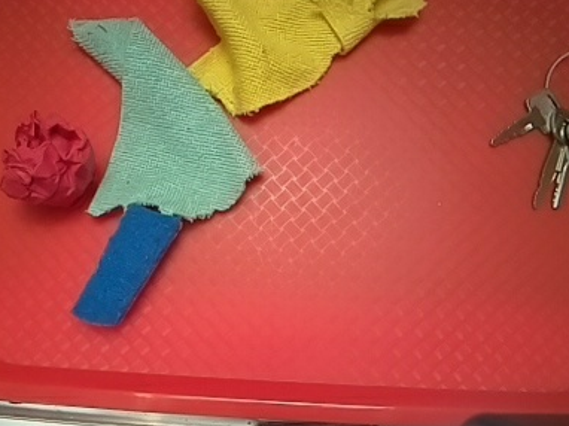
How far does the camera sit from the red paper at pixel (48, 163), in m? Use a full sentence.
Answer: Along the camera's viewing axis, the red paper at pixel (48, 163) is 0.253 metres out.
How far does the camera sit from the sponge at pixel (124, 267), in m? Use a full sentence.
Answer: Along the camera's viewing axis, the sponge at pixel (124, 267) is 0.263 metres out.
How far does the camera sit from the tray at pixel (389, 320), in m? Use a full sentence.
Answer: Along the camera's viewing axis, the tray at pixel (389, 320) is 0.277 metres out.
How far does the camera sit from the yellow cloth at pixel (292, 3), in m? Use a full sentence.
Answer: Along the camera's viewing axis, the yellow cloth at pixel (292, 3) is 0.275 metres out.
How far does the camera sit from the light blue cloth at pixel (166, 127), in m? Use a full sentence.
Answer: Along the camera's viewing axis, the light blue cloth at pixel (166, 127) is 0.281 metres out.
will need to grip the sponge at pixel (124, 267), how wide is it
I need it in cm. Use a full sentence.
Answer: The sponge at pixel (124, 267) is roughly 2.9 centimetres across.
